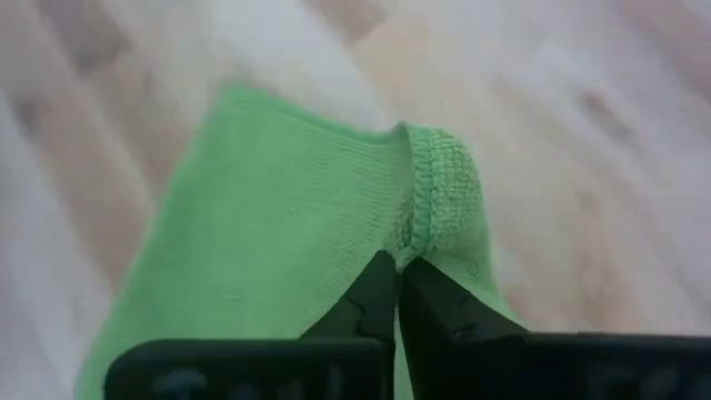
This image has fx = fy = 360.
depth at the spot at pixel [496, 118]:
18.2 centimetres
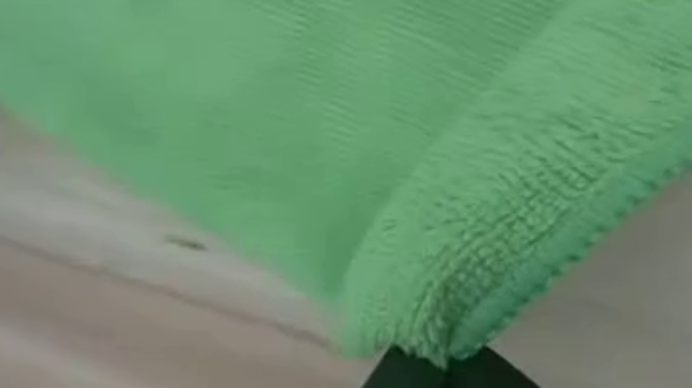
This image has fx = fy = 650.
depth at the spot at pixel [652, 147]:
12.2 centimetres
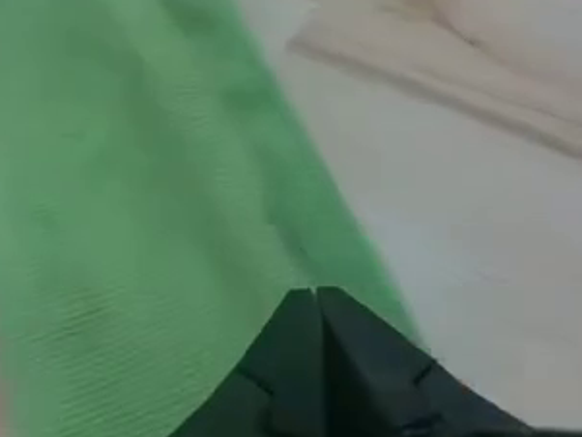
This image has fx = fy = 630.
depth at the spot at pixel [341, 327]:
8.8 centimetres
